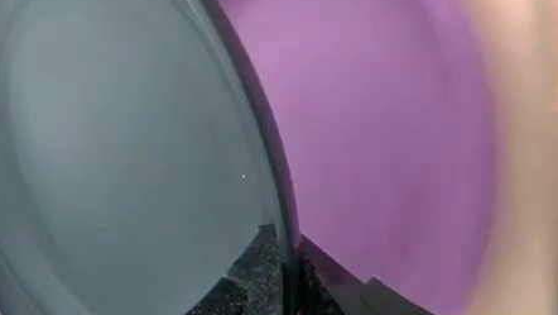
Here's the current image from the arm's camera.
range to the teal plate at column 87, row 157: 5.9in
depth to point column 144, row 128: 5.3in
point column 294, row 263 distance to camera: 3.5in
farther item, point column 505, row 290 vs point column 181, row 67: Point column 505, row 290
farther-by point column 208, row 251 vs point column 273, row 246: 1.6in
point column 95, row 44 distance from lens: 5.3in
